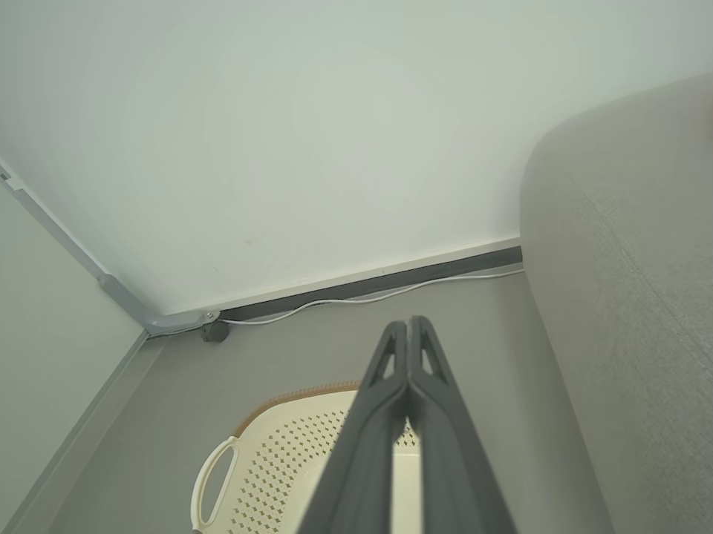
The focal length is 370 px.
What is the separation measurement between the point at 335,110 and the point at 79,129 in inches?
19.28

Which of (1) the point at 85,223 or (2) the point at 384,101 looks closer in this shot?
(2) the point at 384,101

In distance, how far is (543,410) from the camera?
20.20 inches

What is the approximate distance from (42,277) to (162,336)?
12.86 inches

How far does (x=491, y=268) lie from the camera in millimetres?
817

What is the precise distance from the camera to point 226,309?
101.2 centimetres

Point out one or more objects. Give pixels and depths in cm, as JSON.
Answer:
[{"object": "seat", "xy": [671, 297], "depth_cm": 21.3}, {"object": "basket", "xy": [285, 452], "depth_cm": 55.6}]

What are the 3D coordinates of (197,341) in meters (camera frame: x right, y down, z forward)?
(-0.428, 0.205, 1.034)

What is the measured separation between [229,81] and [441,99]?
0.361 metres

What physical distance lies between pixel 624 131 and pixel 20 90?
3.181 feet

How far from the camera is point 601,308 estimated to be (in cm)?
27.4

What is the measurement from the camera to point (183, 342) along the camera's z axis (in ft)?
3.466

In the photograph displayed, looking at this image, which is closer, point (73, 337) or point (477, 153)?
point (477, 153)

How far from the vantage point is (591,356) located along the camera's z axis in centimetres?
29.0

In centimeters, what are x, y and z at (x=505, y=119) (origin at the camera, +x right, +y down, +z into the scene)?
(26.0, -25.9, 63.4)

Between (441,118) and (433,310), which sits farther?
(433,310)

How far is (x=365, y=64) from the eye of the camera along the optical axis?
0.621m

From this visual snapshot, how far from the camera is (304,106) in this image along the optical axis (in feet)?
2.224
